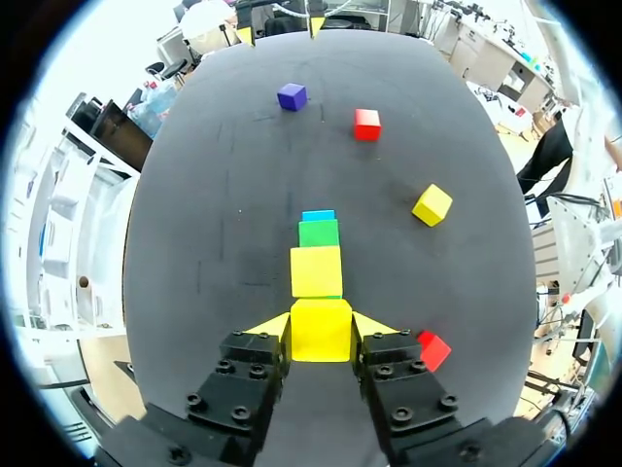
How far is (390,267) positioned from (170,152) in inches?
15.34

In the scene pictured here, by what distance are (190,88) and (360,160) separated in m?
0.45

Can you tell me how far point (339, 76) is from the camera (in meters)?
0.28

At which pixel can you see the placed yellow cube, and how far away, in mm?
(316, 271), 124 mm

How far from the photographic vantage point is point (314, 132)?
0.824 feet

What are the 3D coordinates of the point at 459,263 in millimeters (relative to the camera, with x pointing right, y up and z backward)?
(165, -30, -202)

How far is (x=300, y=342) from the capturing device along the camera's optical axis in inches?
3.96

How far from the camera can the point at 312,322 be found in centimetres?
10.1

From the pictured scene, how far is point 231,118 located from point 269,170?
0.14 meters

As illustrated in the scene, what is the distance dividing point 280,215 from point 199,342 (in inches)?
7.45

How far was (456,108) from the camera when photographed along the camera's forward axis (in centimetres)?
25.7

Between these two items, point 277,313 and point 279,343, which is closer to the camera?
point 279,343

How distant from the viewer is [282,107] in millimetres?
265

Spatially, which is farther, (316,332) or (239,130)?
(239,130)

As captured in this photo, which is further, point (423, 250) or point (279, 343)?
point (423, 250)

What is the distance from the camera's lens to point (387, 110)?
0.26 m

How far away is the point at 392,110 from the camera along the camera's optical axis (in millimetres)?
256

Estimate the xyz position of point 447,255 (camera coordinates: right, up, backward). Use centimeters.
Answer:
(14.8, -2.0, -20.6)
